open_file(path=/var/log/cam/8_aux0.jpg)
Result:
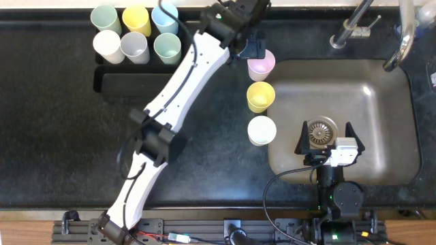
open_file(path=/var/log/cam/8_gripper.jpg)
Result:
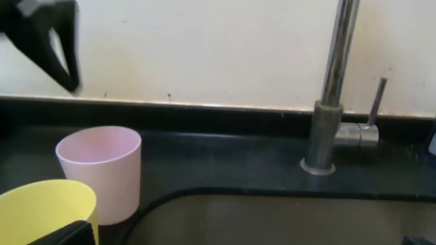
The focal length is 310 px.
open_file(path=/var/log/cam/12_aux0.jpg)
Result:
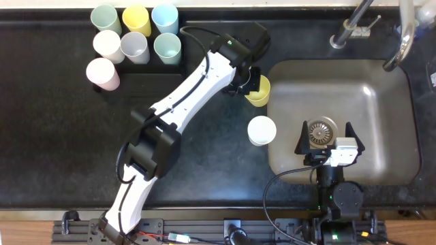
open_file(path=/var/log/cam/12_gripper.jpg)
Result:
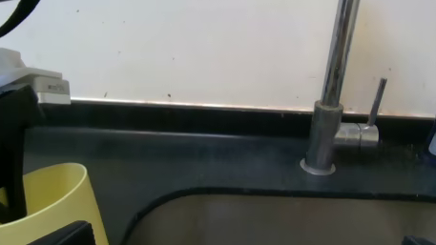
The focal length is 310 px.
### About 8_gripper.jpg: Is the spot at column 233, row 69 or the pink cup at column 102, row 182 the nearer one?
pink cup at column 102, row 182

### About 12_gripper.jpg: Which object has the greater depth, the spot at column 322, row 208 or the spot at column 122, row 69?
spot at column 122, row 69

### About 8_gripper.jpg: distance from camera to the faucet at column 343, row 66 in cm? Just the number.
36.3

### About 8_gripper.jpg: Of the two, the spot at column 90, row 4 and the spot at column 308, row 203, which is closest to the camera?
spot at column 308, row 203

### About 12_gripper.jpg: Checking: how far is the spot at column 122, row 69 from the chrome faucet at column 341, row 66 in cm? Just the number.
32.9

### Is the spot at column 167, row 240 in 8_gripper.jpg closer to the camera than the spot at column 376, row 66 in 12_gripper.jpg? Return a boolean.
true

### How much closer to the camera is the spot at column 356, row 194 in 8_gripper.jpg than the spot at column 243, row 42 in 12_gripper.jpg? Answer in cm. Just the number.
9.2

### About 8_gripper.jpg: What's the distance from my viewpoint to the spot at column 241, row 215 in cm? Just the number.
40.4

